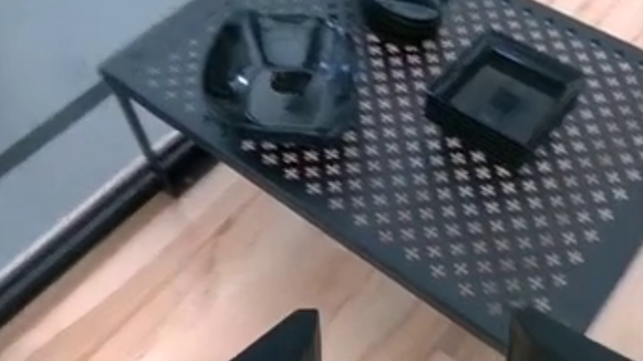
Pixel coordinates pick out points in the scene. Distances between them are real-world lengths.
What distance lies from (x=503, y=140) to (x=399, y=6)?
0.392ft

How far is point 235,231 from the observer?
0.476 meters

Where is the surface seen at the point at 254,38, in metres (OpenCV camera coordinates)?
(-0.038, -0.081, 0.367)

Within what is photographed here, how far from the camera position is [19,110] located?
1.751 m

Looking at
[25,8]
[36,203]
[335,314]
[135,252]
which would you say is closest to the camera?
[335,314]

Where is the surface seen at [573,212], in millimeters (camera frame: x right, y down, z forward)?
(130, 16, 306)

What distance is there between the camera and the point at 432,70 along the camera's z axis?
14.69 inches

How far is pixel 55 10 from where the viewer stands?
78.86 inches

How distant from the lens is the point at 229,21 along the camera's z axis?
36.4 centimetres

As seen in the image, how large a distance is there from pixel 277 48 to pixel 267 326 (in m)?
0.189

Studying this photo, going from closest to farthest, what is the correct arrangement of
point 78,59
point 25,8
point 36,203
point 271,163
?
point 271,163 → point 36,203 → point 78,59 → point 25,8

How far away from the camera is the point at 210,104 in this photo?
0.333 metres

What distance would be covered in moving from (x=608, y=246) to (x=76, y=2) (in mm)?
2039

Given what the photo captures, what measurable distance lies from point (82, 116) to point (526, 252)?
64.02 inches

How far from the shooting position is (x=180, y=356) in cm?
41.8

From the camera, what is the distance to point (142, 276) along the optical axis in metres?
0.458

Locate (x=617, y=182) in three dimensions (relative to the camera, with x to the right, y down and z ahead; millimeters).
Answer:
(156, 1, 314)

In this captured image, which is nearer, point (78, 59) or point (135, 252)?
point (135, 252)

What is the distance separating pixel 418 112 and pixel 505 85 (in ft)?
0.166

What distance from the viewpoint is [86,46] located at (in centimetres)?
189.4

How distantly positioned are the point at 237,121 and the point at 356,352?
179 mm

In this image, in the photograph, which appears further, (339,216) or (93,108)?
(93,108)

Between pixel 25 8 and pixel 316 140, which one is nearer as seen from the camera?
pixel 316 140
